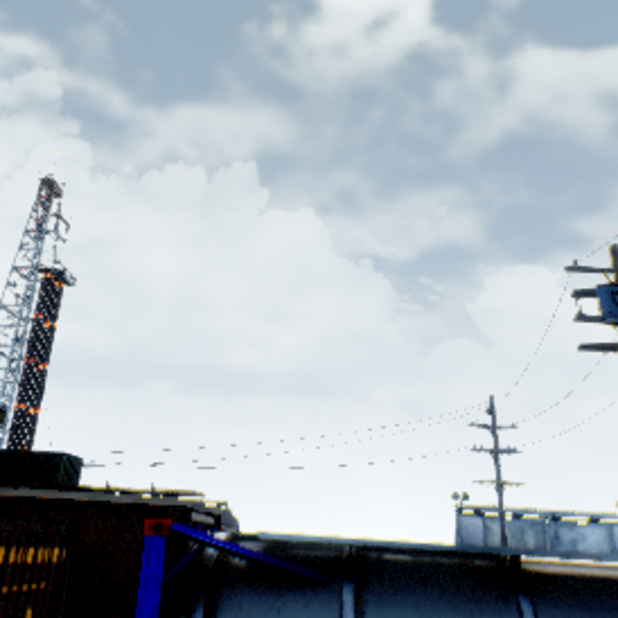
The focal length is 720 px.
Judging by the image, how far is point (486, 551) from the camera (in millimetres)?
6957

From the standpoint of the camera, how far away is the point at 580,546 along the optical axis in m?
52.3

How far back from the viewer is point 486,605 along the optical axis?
699cm

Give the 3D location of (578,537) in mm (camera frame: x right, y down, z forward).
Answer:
(17337, 14253, 52470)

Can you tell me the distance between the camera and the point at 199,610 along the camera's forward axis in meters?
6.98

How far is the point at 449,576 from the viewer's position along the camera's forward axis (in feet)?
23.8

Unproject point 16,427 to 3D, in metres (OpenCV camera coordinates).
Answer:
(-25.22, 9.60, 63.21)

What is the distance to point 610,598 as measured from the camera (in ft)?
23.1

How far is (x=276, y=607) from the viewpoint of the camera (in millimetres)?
6981

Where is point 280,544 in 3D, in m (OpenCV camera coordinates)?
(-0.33, 2.23, 7.72)

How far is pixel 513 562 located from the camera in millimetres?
7287

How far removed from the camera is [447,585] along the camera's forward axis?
7.14 meters

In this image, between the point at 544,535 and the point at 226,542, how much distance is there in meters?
49.8
